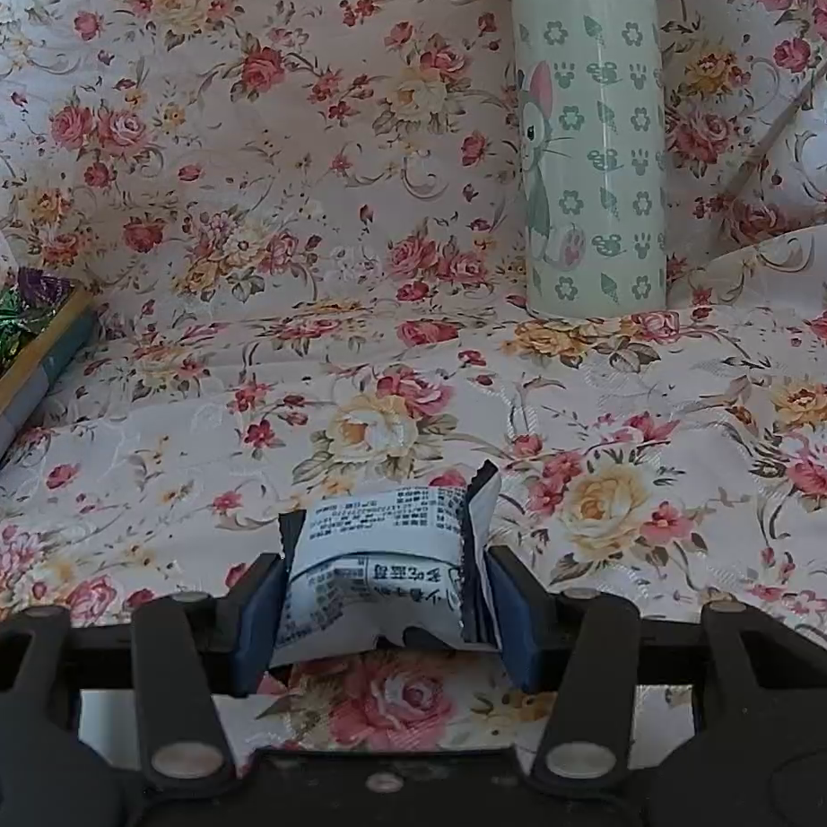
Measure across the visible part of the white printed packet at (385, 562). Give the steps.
Real size ≈ 3.1 cm
Endpoints: (380, 492), (391, 642)
Apparent size = √((391 − 380)² + (642 − 492)²) = 150 px
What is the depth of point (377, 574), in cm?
12.3
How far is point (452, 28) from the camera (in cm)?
28.9
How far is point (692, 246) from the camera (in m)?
0.291
